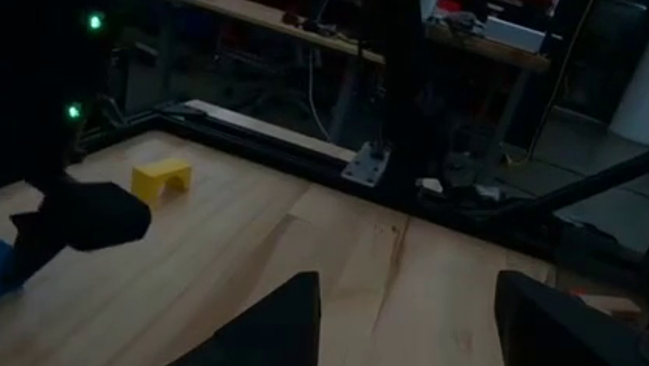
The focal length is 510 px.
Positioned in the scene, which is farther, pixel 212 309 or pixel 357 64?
pixel 357 64

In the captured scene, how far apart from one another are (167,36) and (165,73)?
241 millimetres

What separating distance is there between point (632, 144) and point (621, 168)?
488.2cm

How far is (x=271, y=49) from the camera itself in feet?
11.876

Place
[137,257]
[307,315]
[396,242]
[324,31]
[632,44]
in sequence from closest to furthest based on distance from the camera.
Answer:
1. [307,315]
2. [137,257]
3. [396,242]
4. [324,31]
5. [632,44]

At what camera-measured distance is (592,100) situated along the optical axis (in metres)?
4.729

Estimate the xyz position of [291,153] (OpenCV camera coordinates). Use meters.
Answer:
(-0.048, -0.044, 0.770)

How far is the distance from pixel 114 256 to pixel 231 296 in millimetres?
112

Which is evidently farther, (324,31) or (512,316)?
(324,31)

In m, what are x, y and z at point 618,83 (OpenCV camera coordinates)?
(2.796, -0.951, 4.626)

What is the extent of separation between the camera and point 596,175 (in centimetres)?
64.0

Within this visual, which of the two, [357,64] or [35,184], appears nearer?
[35,184]

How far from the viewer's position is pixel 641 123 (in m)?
4.646

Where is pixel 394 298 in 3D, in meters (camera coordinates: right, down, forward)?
(0.071, 0.117, 0.503)

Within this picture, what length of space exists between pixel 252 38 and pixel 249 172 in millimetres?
3128

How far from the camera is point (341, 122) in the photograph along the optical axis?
3.332 meters

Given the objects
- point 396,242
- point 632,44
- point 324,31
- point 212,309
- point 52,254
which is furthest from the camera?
point 632,44

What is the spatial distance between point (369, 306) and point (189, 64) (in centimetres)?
363.4

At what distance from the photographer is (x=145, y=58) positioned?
12.008 feet

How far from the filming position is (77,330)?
1.220ft

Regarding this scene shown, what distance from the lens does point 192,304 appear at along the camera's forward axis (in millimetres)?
427

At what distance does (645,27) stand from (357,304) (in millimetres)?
5140

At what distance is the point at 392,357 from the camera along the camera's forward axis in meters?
0.418
